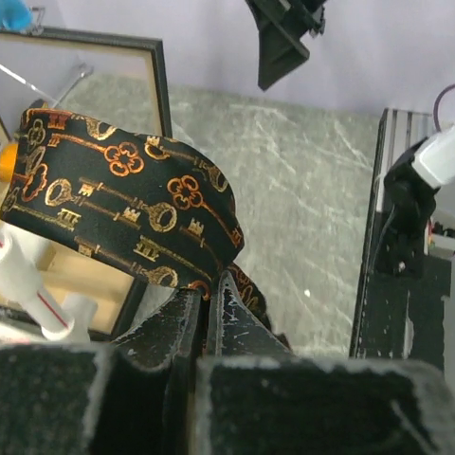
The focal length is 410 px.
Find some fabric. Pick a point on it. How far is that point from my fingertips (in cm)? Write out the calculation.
Where the fingertips would meet: pixel (212, 278), depth ~ 14.9 cm
Fabric: pixel (117, 191), depth ~ 10.8 cm
Ahead = object depth - fingertip depth = 10.8 - 14.9 = -4.1 cm
Right of the fingertips ~ -2.4 cm
Down from the fingertips ~ -2.8 cm
Straight-line distance = sqrt(ahead**2 + right**2 + down**2) = sqrt((-4.1)**2 + (-2.4)**2 + (-2.8)**2) = 5.5 cm
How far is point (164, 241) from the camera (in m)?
0.112
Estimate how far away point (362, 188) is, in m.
0.733
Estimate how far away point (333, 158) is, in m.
0.777
